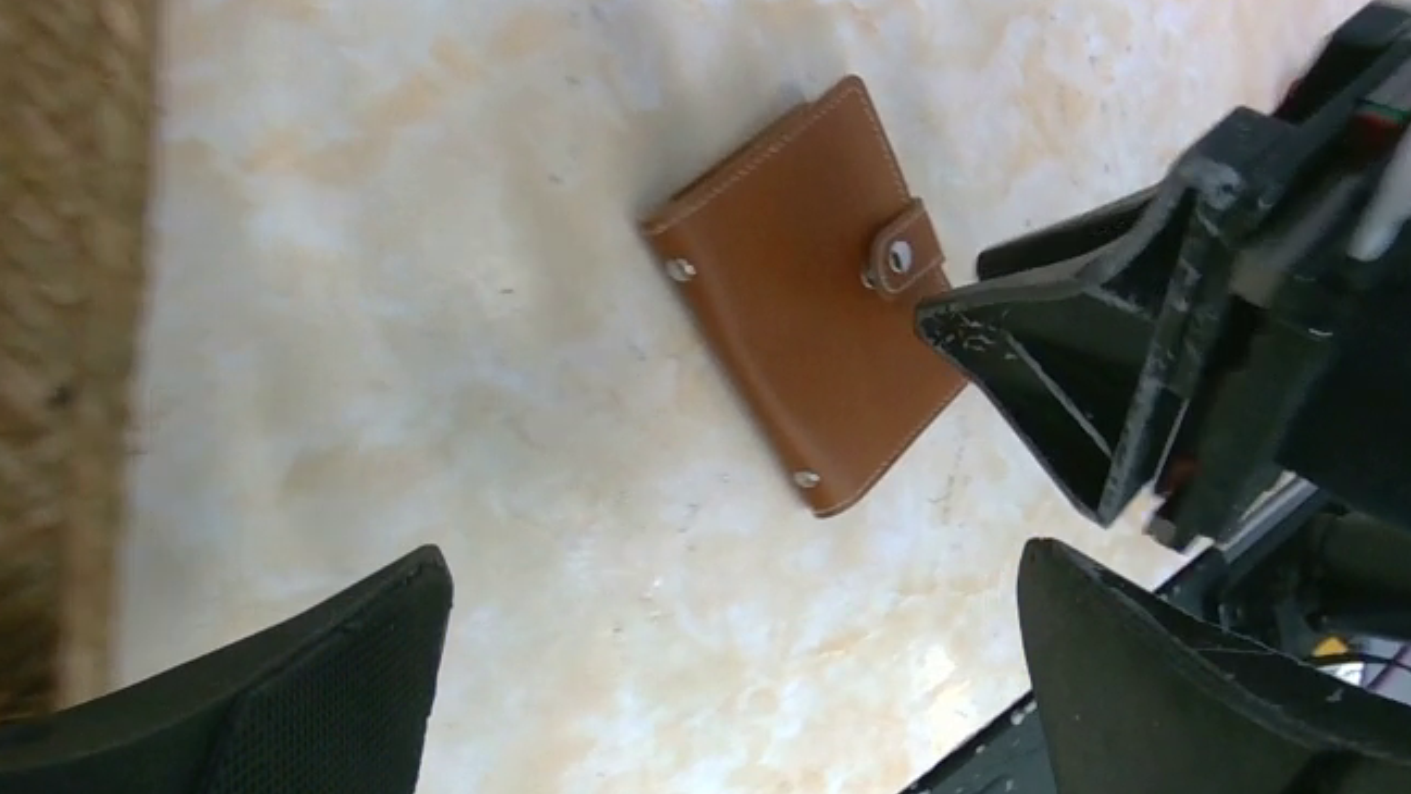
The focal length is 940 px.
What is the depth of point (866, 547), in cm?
31.1
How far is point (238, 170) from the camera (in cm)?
19.9
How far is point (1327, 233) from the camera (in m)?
0.153
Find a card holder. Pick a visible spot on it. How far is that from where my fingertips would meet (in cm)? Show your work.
Where the fingertips would meet: at (739, 564), depth ≈ 14.9 cm
Card holder: at (807, 290), depth ≈ 26.9 cm
Ahead = object depth − fingertip depth = 26.9 − 14.9 = 12.0 cm
Right of the fingertips ≈ 2.0 cm
Down from the fingertips ≈ -6.2 cm
Distance = √(ahead² + right² + down²) = √(12.0² + 2.0² + (-6.2)²) = 13.7 cm
